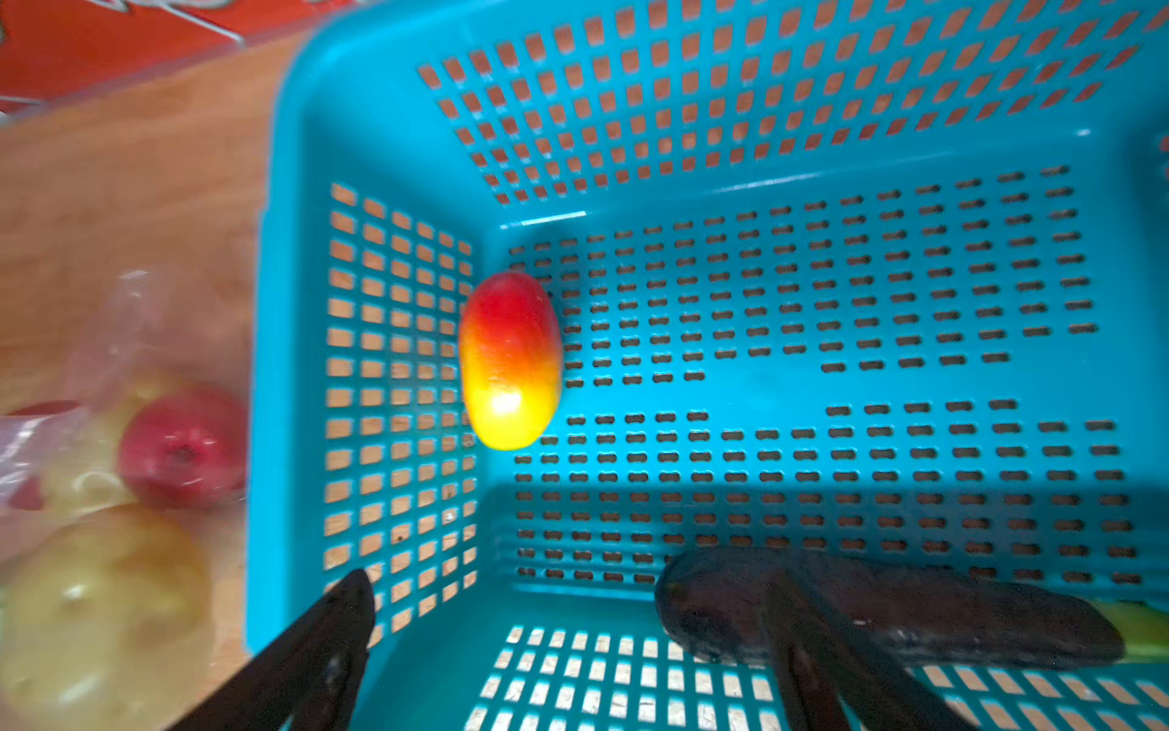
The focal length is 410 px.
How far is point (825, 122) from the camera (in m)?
0.175
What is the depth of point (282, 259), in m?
0.143
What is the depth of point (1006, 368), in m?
0.172
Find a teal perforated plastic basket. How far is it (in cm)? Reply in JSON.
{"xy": [632, 114], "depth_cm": 17.1}
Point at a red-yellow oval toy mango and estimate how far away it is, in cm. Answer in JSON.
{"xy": [510, 361], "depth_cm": 17.8}
